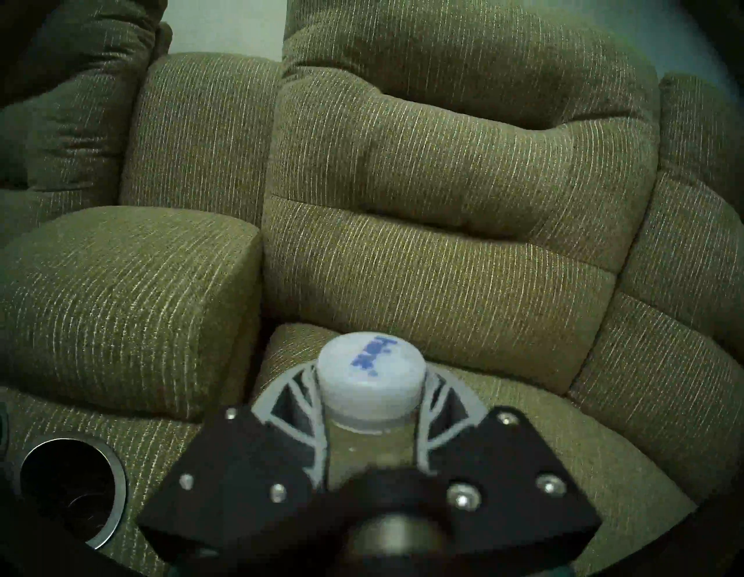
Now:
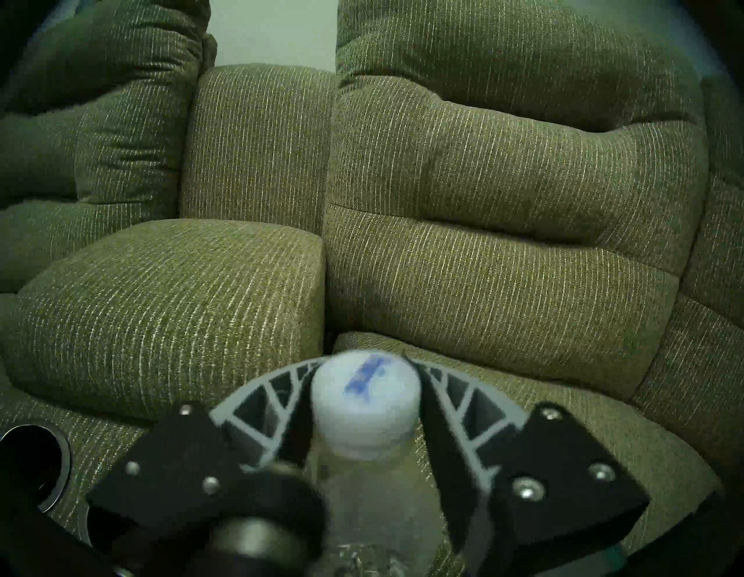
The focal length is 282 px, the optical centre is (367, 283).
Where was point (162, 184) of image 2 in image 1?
[102, 171]
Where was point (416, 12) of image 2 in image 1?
[359, 5]
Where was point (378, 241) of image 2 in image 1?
[313, 231]
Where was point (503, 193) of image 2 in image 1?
[435, 188]
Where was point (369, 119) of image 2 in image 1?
[306, 109]
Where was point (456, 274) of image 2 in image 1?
[388, 266]
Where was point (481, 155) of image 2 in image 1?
[414, 149]
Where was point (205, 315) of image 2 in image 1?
[110, 298]
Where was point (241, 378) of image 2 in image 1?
[138, 359]
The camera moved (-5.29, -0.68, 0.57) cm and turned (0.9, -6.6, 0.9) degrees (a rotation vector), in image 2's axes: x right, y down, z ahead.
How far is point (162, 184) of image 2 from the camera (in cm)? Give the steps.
In image 1: (102, 171)
Lens distortion: too large to triangulate
Depth by eye: about 46.8 cm
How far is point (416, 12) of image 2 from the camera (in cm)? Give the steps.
In image 1: (359, 5)
Lens distortion: too large to triangulate
Depth by eye: about 37.9 cm
